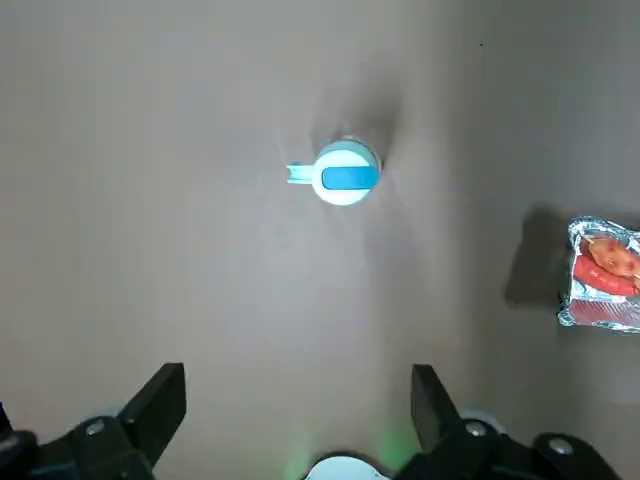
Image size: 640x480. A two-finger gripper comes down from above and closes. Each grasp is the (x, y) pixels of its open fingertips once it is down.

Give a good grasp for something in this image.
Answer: [[311, 148], [380, 192]]

